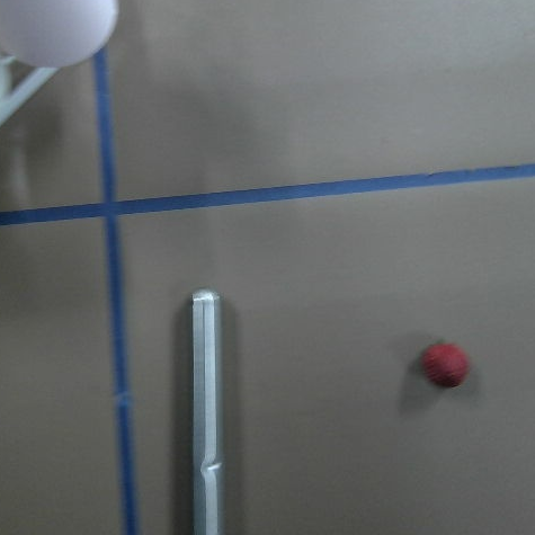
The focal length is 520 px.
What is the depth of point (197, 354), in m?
0.355
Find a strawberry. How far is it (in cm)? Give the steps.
Position in the image: (445, 360)
Opposite edges: (446, 342), (446, 386)
Size in pixels = 386 − 342 = 44 px
Real size ≈ 2.9 cm
Depth = focal length × real size / size in pixels = 520 × 2.9 / 44 = 34.3 cm
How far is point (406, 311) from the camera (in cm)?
38.0
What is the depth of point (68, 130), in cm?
38.0
